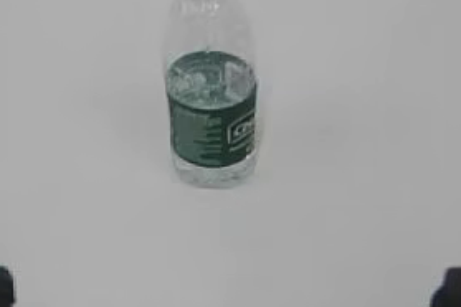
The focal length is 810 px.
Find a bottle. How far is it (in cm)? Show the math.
Pixel: (210, 75)
Opposite edges: (166, 70), (253, 63)
Span in pixels = √((253 − 166)² + (70 − 63)²) = 87 px
Actual span ≈ 5.4 cm
Depth = focal length × actual span / span in pixels = 810 × 5.4 / 87 = 50.3 cm
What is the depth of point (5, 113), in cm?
61.4
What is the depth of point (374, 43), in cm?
66.7
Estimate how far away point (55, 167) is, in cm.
57.3
